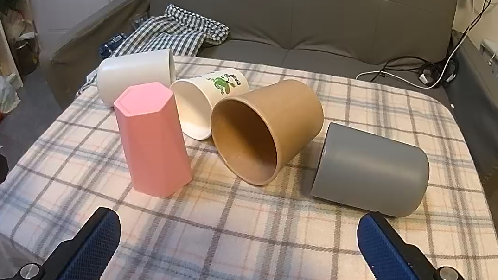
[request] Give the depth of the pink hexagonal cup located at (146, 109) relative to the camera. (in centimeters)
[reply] 21.6 centimeters
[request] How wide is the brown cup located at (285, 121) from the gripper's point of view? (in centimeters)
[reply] 7.3 centimeters
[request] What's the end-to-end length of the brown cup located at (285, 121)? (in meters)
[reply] 0.114 meters
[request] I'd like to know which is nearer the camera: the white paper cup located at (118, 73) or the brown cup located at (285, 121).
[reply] The brown cup
